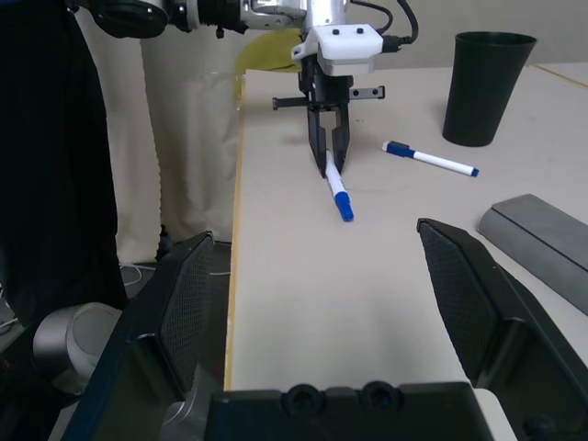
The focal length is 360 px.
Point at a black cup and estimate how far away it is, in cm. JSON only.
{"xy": [489, 62], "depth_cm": 38.3}
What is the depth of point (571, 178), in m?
0.374
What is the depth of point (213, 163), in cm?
131.8
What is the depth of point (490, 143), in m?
0.445
